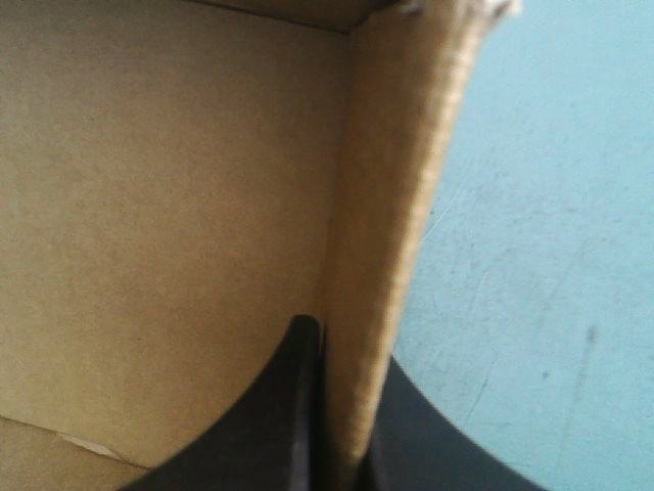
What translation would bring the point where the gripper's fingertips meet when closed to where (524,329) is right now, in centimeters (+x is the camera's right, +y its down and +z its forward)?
(11.7, 3.2, 18.0)

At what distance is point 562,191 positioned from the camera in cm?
31.4

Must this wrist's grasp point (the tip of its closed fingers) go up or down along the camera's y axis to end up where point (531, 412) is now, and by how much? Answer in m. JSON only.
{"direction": "down", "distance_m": 0.079}

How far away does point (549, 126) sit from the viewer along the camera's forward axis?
1.050ft

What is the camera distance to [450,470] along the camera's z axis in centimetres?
6.4

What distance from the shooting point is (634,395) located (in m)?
0.299

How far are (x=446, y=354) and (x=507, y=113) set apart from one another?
15.5 centimetres

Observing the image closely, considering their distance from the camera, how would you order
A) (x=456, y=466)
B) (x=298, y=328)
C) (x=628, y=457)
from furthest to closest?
(x=628, y=457)
(x=298, y=328)
(x=456, y=466)

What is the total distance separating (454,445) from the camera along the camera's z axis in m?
0.071

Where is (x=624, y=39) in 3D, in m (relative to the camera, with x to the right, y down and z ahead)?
(0.194, -0.118, 0.331)

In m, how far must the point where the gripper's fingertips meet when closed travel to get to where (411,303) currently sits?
0.188

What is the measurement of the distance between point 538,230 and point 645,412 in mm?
121

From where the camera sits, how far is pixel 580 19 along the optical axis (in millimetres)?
331

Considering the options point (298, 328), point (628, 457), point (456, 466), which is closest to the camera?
point (456, 466)

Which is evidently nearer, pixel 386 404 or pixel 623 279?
pixel 386 404

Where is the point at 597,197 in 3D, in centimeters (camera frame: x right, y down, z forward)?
(16.8, -1.5, 31.4)

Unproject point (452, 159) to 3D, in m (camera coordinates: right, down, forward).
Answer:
(0.079, -0.039, 0.316)

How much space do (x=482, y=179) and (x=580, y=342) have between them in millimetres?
112

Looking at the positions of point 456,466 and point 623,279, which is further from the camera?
point 623,279

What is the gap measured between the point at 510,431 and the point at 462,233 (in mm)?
117

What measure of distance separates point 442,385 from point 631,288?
0.128 m

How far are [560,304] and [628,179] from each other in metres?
0.090

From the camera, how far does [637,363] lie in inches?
11.86

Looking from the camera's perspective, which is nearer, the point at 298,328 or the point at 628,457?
the point at 298,328

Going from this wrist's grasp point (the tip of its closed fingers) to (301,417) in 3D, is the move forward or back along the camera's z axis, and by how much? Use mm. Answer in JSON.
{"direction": "back", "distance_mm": 45}

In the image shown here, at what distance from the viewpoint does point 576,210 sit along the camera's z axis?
0.313 meters

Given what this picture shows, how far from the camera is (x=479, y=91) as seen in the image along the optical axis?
0.322 meters
